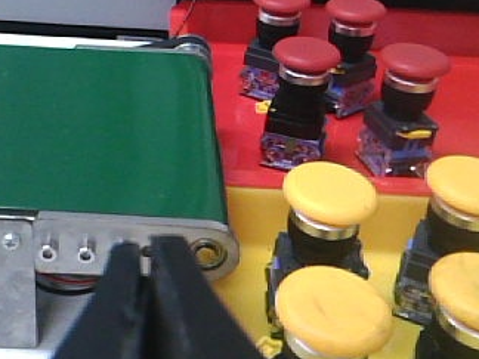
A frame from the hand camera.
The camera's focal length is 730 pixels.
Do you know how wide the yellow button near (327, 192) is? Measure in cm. 3.7
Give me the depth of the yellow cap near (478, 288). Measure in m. 0.253
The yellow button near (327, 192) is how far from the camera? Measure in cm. 29.4
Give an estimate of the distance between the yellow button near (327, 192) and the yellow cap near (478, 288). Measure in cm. 6.5
